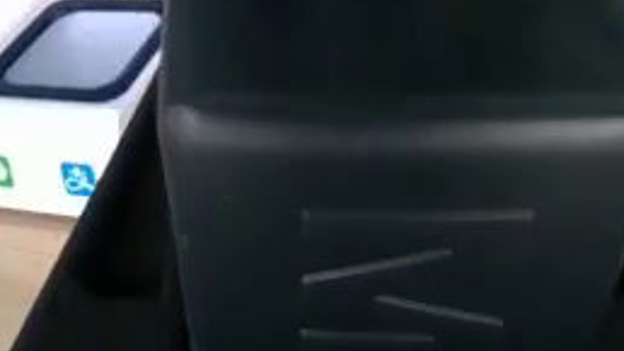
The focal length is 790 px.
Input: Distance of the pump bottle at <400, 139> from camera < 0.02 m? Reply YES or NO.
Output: NO
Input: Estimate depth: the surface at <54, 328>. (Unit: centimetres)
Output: ~7.6 cm
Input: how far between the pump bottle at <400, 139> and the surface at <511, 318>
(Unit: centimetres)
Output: ~2.2 cm
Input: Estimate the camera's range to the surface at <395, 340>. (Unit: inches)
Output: ~2.8 in
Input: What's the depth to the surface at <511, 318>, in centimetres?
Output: ~6.8 cm
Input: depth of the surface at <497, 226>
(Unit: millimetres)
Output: ~61 mm
